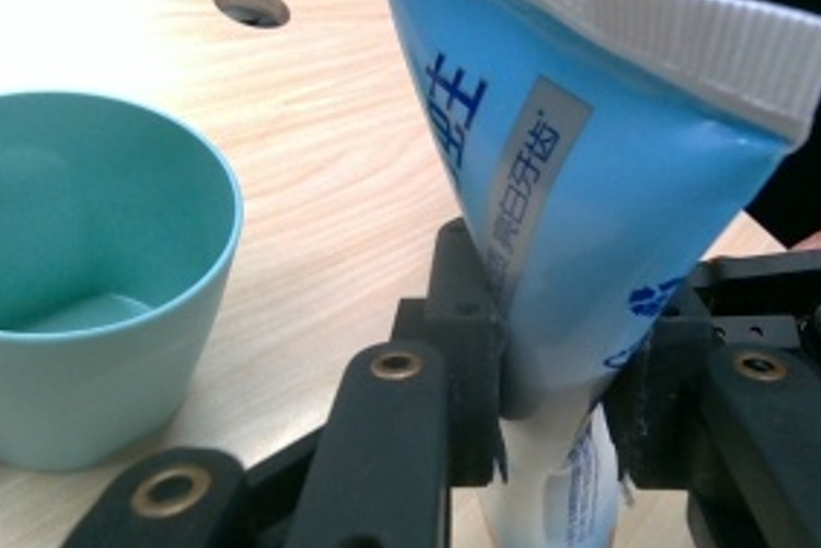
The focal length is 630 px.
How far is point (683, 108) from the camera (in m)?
0.062
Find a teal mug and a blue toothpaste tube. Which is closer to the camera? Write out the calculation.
Teal mug: pixel (56, 201), depth ≈ 20.8 cm
Blue toothpaste tube: pixel (619, 88), depth ≈ 6.6 cm
Depths: 6.6 < 20.8
Answer: blue toothpaste tube
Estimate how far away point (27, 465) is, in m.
0.203
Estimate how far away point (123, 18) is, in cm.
36.5
